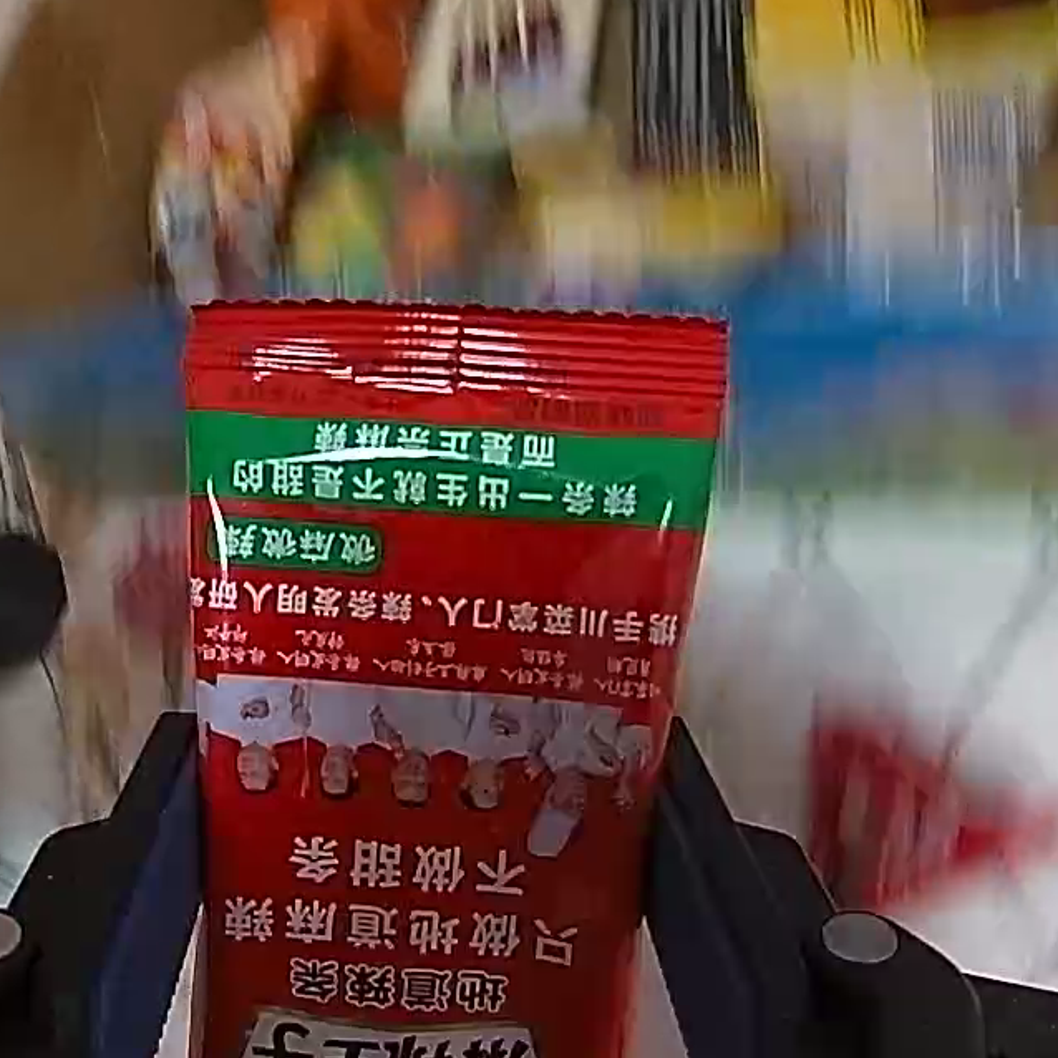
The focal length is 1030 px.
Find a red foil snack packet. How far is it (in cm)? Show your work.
Position in the image: (446, 513)
Edges: (205, 800), (649, 811)
Size in the image = √((649 − 205)² + (811 − 800)²) = 444 px
Real size ≈ 4.5 cm
Depth = focal length × real size / size in the image = 1030 × 4.5 / 444 = 10.4 cm
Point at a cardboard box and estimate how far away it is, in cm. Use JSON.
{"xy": [1047, 372], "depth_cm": 16.9}
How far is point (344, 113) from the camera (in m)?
0.318
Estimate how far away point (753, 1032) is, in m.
0.067
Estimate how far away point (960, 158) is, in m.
0.205
